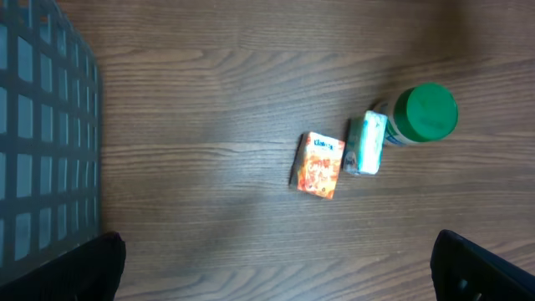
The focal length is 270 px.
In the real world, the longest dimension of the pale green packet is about 7.7 centimetres.
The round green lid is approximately 7.1 centimetres in width.
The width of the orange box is 5.5 centimetres.
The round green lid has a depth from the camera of 30.1 centimetres.
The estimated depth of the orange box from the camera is 33.6 centimetres.
